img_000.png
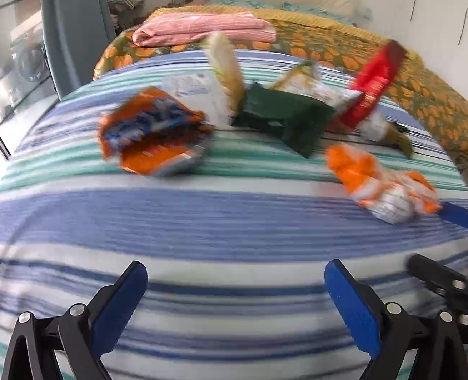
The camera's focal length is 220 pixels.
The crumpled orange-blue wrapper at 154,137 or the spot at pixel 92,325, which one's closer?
spot at pixel 92,325

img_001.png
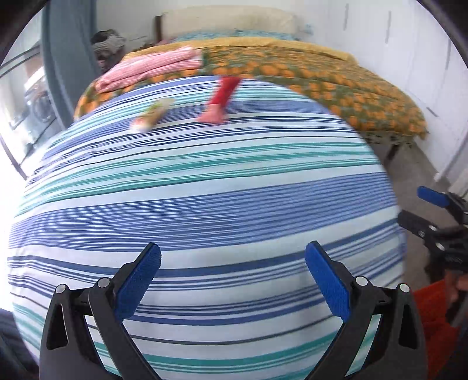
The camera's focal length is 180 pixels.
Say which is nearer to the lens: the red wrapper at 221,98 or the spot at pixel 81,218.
spot at pixel 81,218

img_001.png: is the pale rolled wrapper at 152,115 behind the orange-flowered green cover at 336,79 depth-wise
No

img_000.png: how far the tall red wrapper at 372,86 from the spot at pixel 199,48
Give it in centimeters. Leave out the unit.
40.8

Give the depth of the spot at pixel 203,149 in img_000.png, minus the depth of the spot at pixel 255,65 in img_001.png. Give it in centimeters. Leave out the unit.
-27.6

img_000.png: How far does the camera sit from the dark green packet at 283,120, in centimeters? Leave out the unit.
17.7

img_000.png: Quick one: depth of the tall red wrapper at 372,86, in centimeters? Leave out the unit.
15.6

